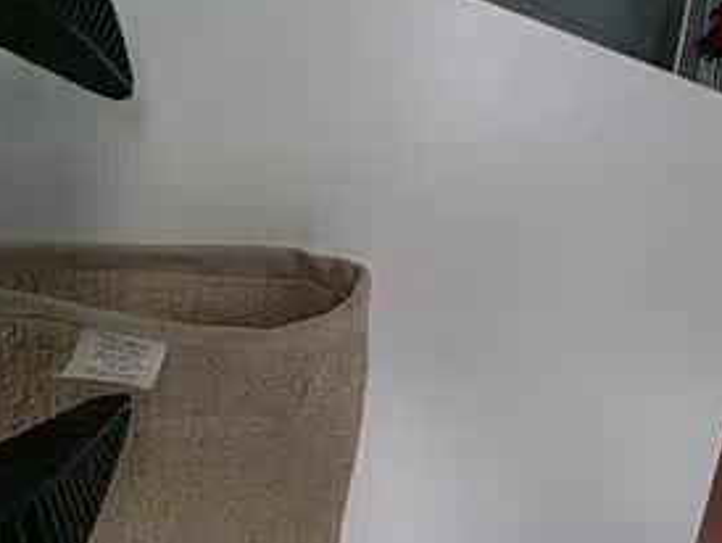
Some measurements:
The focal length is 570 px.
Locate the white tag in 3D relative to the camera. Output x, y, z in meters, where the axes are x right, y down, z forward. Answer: (-0.087, 0.041, 0.202)
